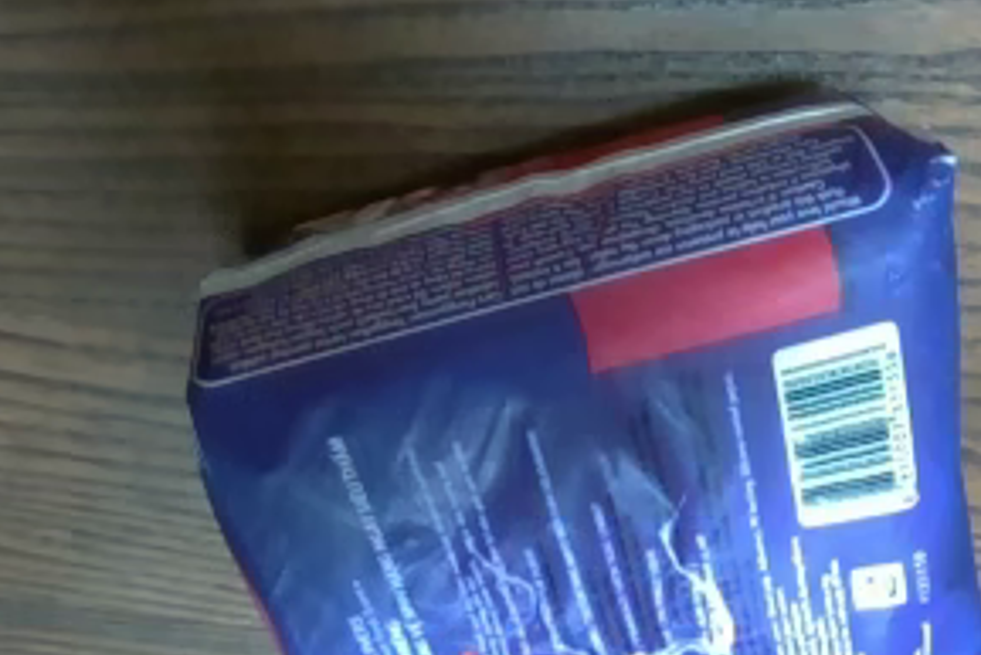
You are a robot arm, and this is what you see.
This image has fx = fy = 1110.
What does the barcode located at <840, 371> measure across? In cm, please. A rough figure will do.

Roughly 2 cm.

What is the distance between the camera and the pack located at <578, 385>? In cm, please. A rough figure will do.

16 cm.

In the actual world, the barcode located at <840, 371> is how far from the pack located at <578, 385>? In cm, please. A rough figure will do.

It's about 4 cm.

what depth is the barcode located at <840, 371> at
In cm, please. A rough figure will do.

16 cm, roughly.

